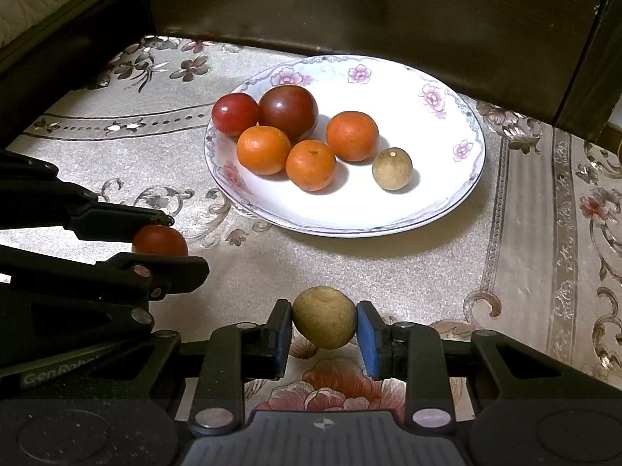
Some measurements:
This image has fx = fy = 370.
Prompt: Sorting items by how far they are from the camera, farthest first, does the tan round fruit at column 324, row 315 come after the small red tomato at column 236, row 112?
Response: yes

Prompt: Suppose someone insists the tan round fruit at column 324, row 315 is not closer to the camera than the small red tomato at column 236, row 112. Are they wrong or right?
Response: wrong

